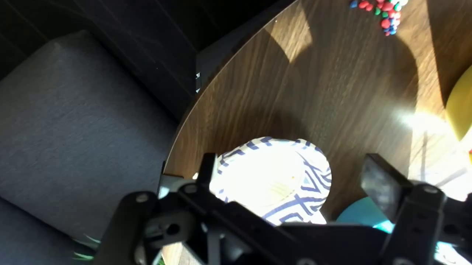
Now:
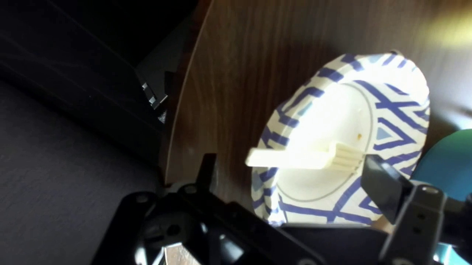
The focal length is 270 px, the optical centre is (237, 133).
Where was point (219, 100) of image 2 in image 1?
[199, 138]
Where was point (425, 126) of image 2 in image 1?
[327, 185]
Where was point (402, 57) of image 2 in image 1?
[303, 143]
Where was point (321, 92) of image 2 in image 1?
[244, 153]
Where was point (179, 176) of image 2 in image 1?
[171, 171]
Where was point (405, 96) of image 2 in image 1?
[314, 164]
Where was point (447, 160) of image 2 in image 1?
[360, 211]
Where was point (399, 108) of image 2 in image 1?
[314, 169]
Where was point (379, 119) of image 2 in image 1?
[305, 171]
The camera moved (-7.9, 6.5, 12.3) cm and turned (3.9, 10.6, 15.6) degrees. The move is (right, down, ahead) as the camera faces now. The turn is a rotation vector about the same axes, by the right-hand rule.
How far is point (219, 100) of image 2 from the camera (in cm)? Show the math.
Same point in image 1: (199, 138)
Lens distortion: small
Corrected for the turn = (199, 138) rotated by (-3.9, -10.6, -15.6) degrees = (152, 174)
Disparity in y = 174 - 100 = 74 px
Pixels from centre = 174 - 133 = 41 px
Depth = (focal length * move down - pixels from centre * move ahead) / disparity = (270 * 6.5 - 41 * 12.3) / 74 = (1755 - 504.3) / 74 = 1250.7 / 74 = 16.9 cm
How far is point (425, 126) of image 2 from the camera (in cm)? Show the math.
Same point in image 1: (327, 185)
Lens distortion: small
Corrected for the turn = (327, 185) rotated by (-3.9, -10.6, -15.6) degrees = (288, 182)
Disparity in x = 288 - 425 = -137 px
Pixels from centre = 288 - 237 = 51 px
Depth = (focal length * move right - pixels from centre * move ahead) / disparity = (270 * (-7.9) - 51 * 12.3) / (-137) = (-2133 - 627.3) / (-137) = -2760.3 / (-137) = 20.1 cm
